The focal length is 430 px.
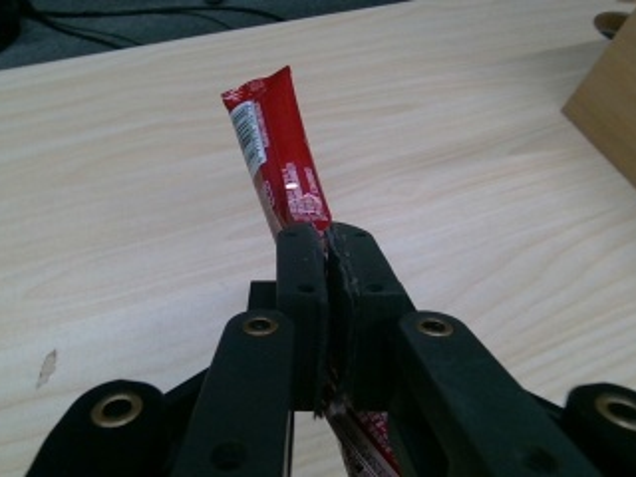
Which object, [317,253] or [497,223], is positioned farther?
[497,223]

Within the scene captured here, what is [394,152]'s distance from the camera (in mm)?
264

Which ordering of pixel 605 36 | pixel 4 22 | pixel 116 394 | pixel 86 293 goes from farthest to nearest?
pixel 4 22 > pixel 605 36 > pixel 86 293 > pixel 116 394

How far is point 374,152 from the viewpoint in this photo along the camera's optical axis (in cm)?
26.3

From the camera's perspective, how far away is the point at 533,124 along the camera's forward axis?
0.287 meters

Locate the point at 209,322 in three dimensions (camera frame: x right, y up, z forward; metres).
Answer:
(-0.050, -0.039, 0.196)

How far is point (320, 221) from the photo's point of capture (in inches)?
4.74

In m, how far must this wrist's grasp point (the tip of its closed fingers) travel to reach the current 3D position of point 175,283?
0.116

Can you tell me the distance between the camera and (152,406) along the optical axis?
5.8 cm

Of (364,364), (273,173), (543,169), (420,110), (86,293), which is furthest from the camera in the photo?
(420,110)

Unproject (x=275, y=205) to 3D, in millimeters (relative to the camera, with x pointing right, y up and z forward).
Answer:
(-12, 9, 122)

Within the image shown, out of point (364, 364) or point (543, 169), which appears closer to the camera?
point (364, 364)

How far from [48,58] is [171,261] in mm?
1377

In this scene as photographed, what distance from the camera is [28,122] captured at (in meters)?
0.254

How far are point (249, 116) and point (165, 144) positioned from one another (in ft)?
0.444

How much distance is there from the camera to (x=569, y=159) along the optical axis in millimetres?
272

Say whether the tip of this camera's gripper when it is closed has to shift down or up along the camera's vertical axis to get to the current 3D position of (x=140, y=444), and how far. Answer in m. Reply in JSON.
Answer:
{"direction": "down", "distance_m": 0.018}

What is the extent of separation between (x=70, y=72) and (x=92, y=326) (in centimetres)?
19.1

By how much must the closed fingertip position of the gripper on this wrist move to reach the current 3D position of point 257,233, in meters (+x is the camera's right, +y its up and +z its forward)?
(-0.033, 0.010, 0.110)

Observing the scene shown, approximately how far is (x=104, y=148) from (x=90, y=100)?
46 millimetres

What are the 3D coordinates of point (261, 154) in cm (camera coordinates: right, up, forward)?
(-1.7, 2.5, 13.0)

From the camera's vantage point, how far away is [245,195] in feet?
0.778

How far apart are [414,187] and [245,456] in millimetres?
218

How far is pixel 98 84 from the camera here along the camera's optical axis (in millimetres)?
277

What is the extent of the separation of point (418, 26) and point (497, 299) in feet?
0.748

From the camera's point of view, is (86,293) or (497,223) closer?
(86,293)

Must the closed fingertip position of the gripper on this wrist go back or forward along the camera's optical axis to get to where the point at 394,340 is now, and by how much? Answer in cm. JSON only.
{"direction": "back", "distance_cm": 3.6}
